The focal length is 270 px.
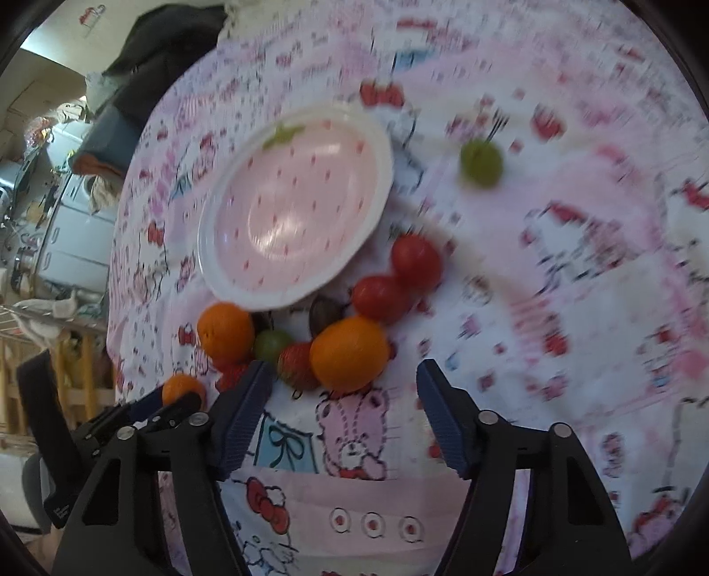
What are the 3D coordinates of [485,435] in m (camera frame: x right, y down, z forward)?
(0.043, 0.042, 0.066)

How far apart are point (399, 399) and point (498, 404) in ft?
0.177

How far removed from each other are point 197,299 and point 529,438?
0.272m

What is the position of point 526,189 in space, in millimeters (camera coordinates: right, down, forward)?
(115, -66, 134)

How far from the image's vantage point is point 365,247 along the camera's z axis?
0.601ft

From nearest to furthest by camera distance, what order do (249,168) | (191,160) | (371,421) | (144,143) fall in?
(371,421) < (249,168) < (191,160) < (144,143)

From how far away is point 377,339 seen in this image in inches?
5.54

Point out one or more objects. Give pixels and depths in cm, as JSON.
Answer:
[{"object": "strawberry", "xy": [296, 364], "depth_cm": 15.8}, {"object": "green grape", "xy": [271, 344], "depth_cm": 18.1}, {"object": "strawberry-patterned plate", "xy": [222, 275], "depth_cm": 22.6}]

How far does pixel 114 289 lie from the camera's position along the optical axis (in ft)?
1.120

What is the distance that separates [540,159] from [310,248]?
188mm

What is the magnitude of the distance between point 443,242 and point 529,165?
0.087 metres

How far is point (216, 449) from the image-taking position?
0.064 meters

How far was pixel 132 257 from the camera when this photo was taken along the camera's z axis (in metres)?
0.324

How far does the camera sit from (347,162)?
0.695 feet

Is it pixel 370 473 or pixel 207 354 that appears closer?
pixel 370 473

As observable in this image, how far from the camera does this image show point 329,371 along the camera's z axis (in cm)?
13.9

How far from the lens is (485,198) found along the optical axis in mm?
147

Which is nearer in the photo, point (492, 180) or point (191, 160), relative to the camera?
point (492, 180)
